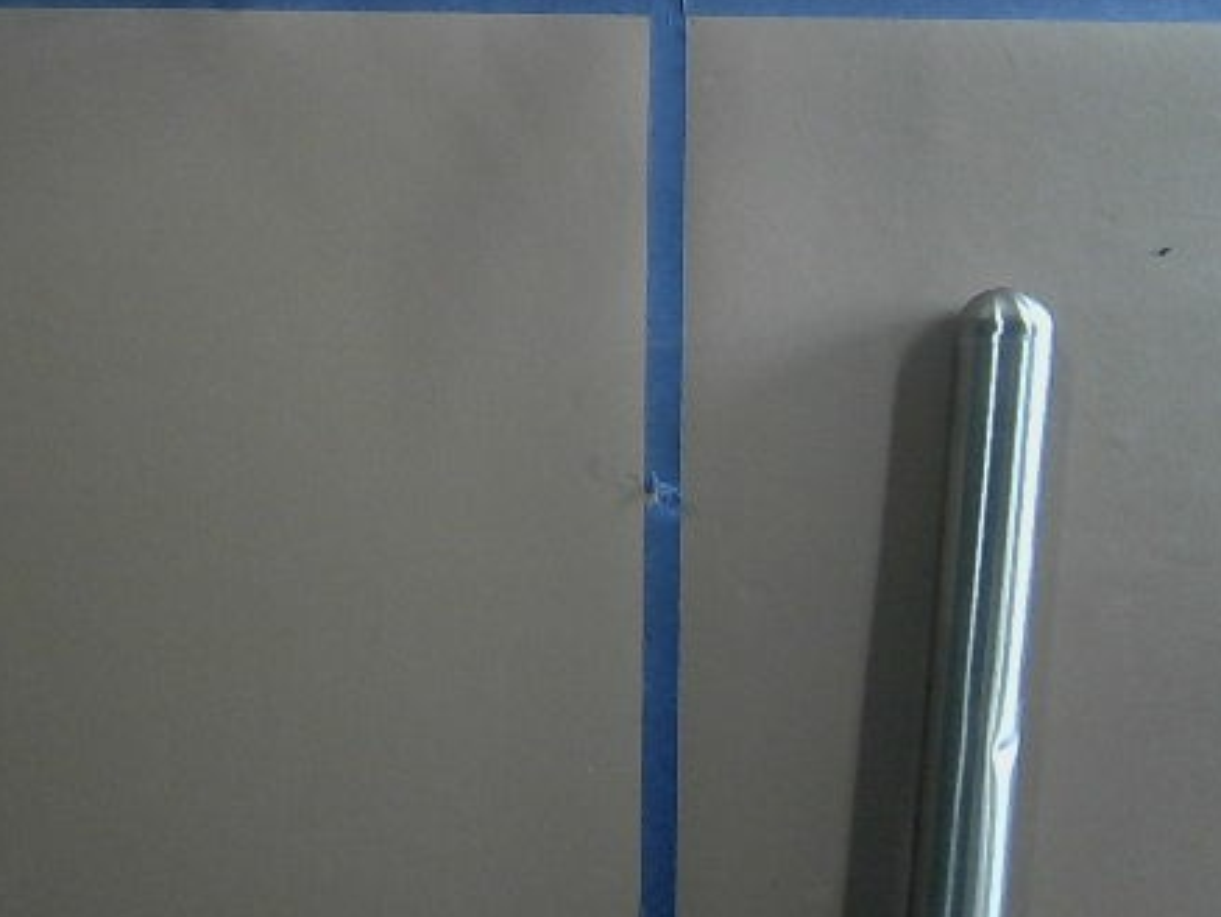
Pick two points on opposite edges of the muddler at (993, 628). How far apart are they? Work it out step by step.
Actual span ≈ 2.4 cm
Opposite edges: (936, 623), (1030, 632)
Span in the image = sqrt((1030 - 936)^2 + (632 - 623)^2) = 94 px
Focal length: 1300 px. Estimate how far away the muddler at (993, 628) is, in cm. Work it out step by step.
Distance from the camera = focal length * actual span / span in the image = 1300 * 2.4 / 94 = 33.2 cm
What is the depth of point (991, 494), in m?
0.335
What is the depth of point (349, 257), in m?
0.343
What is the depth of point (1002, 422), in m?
0.334
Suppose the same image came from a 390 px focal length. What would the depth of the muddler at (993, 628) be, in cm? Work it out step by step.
Distance from the camera = focal length * actual span / span in the image = 390 * 2.4 / 94 = 10.0 cm
